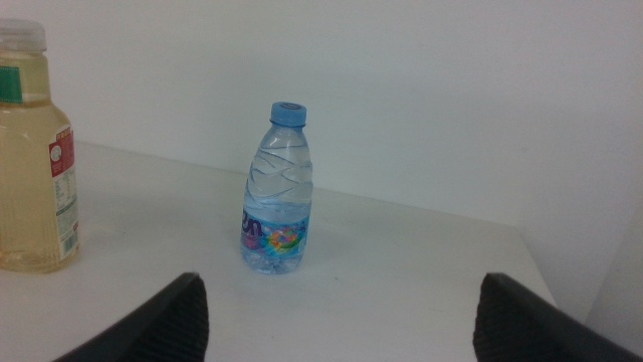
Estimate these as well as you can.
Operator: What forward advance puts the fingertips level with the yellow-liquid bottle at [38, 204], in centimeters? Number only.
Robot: 24.7
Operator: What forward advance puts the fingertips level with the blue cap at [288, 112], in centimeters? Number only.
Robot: 30.3
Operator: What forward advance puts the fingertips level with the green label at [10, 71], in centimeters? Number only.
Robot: 24.1
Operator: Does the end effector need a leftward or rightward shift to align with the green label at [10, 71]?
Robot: left
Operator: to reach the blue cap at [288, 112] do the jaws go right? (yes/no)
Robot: no
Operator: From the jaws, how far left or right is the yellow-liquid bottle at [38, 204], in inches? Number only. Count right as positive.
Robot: -9.5
